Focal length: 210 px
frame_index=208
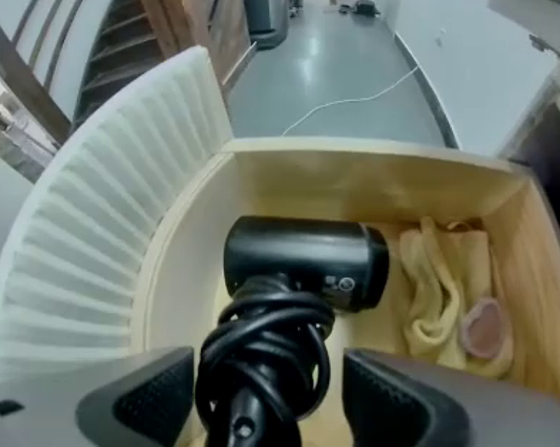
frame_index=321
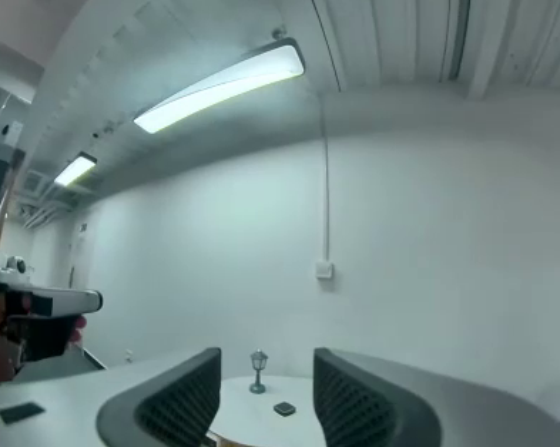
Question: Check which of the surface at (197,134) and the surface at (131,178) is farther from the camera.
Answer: the surface at (131,178)

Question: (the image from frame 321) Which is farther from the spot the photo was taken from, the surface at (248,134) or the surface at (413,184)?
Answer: the surface at (248,134)

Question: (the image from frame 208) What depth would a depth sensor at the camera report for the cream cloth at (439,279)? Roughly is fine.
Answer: 17 cm

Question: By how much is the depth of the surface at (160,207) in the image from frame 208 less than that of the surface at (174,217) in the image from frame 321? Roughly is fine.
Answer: 161 cm

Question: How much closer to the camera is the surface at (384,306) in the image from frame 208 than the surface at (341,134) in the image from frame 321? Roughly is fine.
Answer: 118 cm

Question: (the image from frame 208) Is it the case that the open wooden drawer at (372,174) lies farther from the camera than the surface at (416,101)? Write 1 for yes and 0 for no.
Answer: 0

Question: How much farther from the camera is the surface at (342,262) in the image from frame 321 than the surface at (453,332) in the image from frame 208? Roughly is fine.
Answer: 98 cm

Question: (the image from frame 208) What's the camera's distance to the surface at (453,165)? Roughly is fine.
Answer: 14 cm

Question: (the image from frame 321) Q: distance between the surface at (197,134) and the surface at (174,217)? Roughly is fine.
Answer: 87 cm

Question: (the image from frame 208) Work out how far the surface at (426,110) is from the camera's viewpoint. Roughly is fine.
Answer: 114 cm

